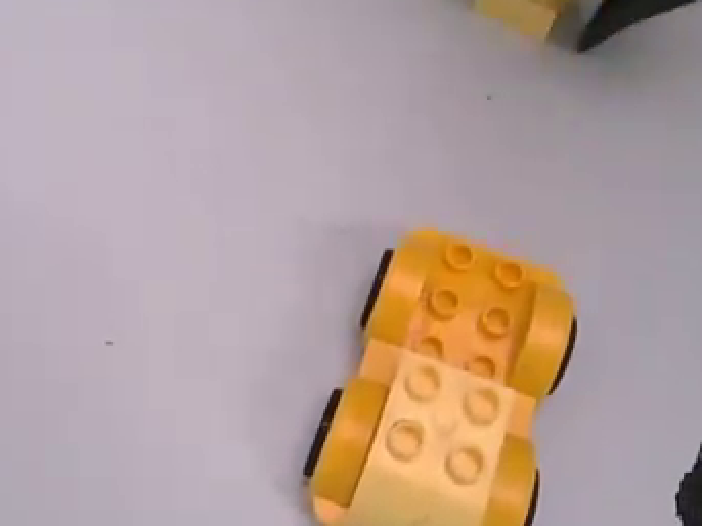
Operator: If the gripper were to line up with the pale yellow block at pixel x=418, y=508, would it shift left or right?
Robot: Right
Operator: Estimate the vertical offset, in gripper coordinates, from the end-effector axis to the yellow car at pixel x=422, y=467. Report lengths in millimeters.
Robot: 77 mm down
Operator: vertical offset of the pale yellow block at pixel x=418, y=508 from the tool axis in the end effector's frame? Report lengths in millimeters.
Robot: 85 mm down
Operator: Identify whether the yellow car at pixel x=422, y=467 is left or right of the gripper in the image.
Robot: Right
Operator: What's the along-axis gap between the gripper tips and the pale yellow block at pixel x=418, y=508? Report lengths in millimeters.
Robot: 72 mm
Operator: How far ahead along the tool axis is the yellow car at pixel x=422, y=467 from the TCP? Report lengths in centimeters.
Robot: 7.8 cm
